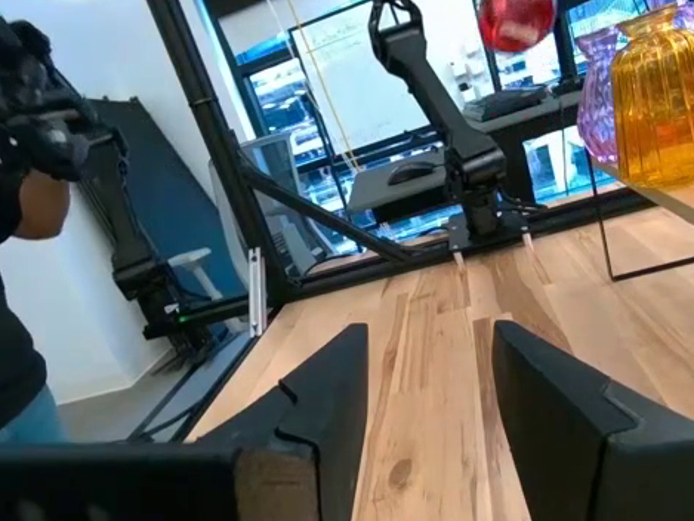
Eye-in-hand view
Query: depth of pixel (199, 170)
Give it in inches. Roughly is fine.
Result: 138 inches.
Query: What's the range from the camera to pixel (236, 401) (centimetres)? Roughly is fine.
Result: 57 centimetres.
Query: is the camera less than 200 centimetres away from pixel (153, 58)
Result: Nope.
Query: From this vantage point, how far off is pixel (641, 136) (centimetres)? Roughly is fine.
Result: 30 centimetres.
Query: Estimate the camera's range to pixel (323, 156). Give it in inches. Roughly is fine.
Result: 140 inches.
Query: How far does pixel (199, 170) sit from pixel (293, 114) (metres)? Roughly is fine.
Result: 0.78 metres.
